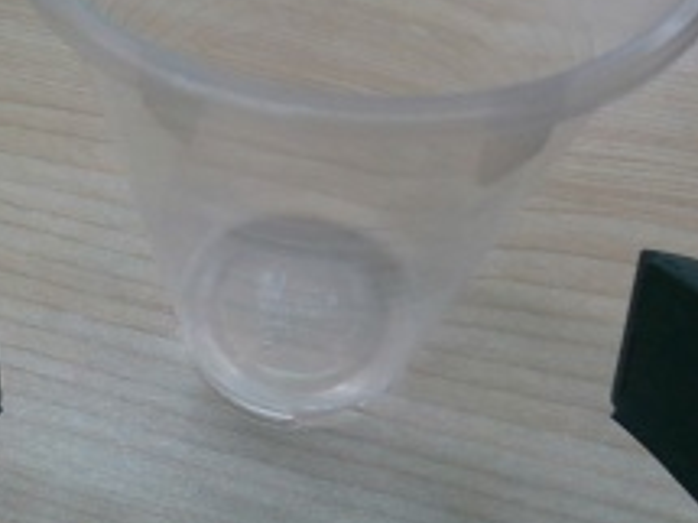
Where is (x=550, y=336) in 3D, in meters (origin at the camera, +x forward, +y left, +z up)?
(0.158, -0.042, -0.016)

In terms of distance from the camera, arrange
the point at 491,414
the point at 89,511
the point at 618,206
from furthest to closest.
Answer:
1. the point at 618,206
2. the point at 491,414
3. the point at 89,511

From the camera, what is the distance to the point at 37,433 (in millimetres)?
131

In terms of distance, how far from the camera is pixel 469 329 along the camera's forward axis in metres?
0.156

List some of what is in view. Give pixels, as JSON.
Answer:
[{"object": "clear plastic cup", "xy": [355, 170]}]

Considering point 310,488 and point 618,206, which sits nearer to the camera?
point 310,488

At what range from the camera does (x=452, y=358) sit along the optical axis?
0.498ft

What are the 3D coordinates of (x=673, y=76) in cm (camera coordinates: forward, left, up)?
(20.3, -8.7, 5.0)

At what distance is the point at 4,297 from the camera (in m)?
0.144

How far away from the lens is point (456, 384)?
149 mm

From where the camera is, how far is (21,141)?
165 mm

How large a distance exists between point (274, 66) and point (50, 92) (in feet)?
0.196

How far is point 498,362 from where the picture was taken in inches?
6.02

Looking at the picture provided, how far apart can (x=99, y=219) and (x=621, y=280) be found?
119 mm

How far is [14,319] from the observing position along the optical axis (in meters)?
0.142

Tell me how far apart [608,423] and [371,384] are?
4.8cm

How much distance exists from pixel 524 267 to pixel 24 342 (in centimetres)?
11.0

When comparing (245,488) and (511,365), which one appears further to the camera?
(511,365)
